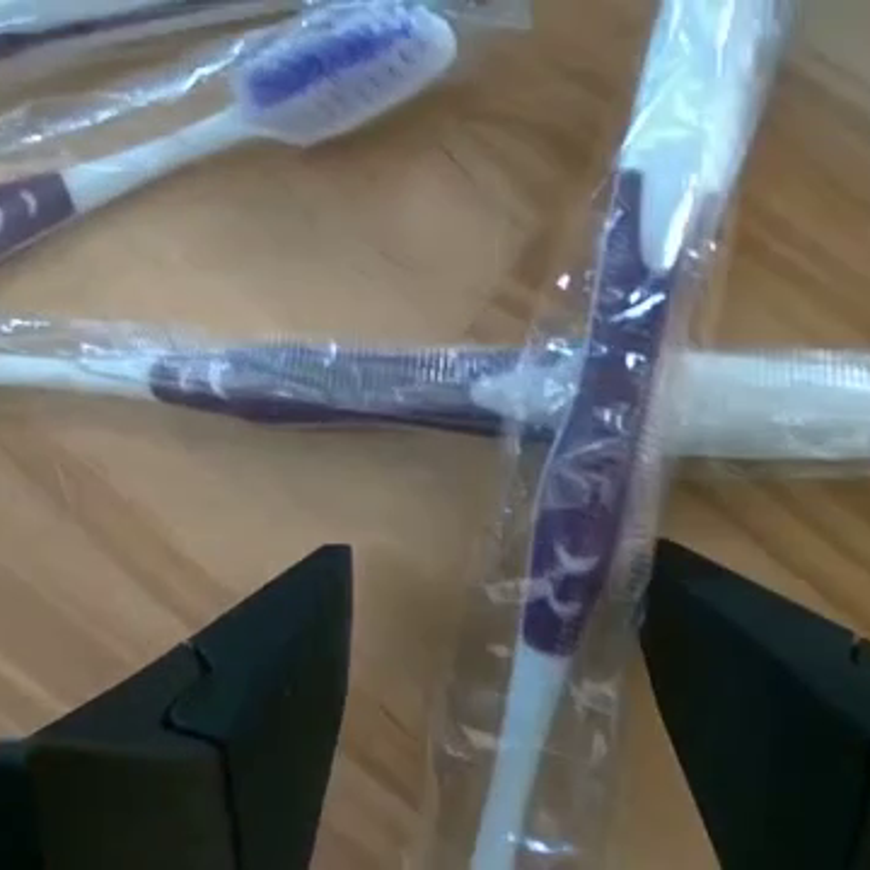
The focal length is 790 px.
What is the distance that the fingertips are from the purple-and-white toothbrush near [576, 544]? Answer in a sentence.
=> The straight-line distance between the gripper tips and the purple-and-white toothbrush near [576, 544] is 1.4 cm.
